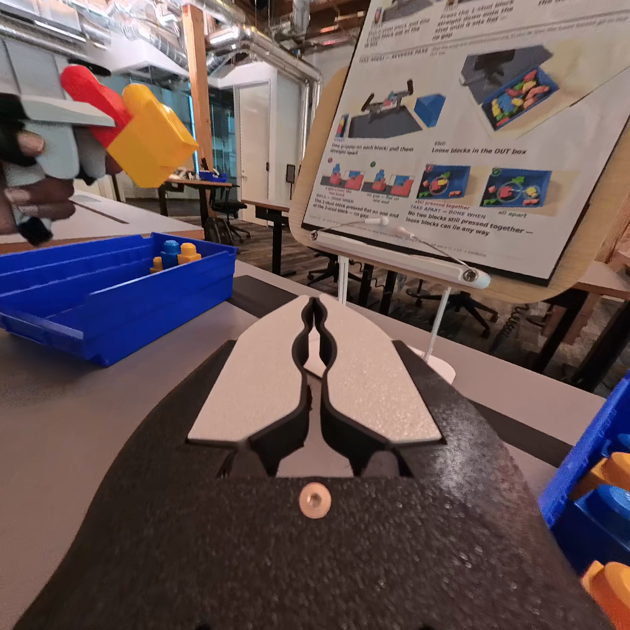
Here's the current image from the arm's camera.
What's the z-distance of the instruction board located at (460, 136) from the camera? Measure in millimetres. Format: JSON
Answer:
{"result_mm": 266}
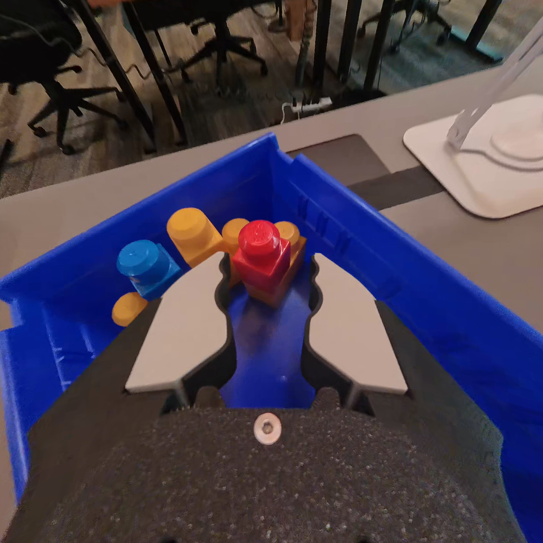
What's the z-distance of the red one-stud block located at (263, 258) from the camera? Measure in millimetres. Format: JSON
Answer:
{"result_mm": 148}
